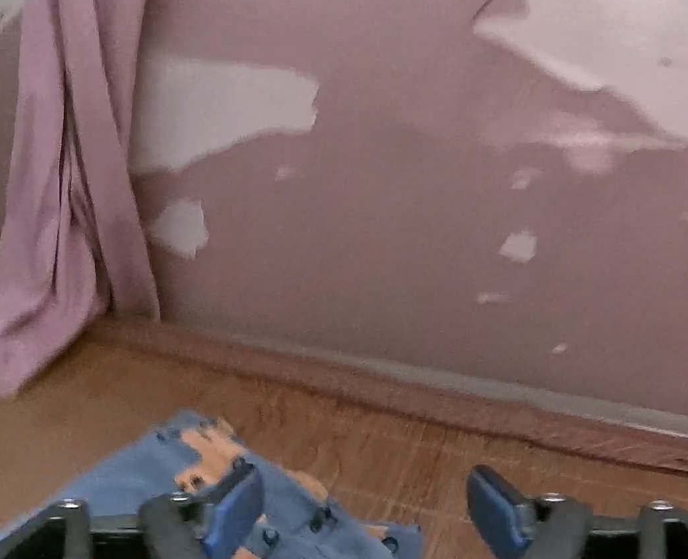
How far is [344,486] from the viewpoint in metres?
0.308

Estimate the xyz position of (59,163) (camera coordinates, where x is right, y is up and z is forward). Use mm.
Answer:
(-293, 130, 447)

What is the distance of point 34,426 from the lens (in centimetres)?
33.5

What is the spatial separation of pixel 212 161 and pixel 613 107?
0.375m

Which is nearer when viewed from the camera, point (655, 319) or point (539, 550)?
point (539, 550)

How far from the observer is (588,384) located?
396 millimetres

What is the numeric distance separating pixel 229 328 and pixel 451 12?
1.266ft

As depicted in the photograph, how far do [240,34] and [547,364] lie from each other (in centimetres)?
42.4

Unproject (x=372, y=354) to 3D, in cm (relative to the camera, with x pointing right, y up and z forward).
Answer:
(2.7, -7.3, 47.9)

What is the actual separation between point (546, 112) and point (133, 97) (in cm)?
41.8

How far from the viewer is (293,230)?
1.567 ft

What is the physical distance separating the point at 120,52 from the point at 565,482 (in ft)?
1.802

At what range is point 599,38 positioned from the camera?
1.097 ft

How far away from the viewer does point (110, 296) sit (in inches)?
20.50

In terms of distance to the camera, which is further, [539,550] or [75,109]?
[75,109]

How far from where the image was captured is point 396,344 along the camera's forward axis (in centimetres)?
46.7

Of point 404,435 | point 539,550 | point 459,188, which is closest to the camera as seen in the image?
point 539,550

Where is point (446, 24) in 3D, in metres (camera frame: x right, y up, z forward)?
(0.082, 0.220, 0.378)

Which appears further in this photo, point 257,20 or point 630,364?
point 257,20

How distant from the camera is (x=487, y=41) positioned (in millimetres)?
370

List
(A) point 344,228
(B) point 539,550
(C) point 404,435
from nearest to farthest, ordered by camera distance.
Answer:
1. (B) point 539,550
2. (C) point 404,435
3. (A) point 344,228

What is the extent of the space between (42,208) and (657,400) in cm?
62.4

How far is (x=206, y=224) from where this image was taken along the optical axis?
50.9 centimetres
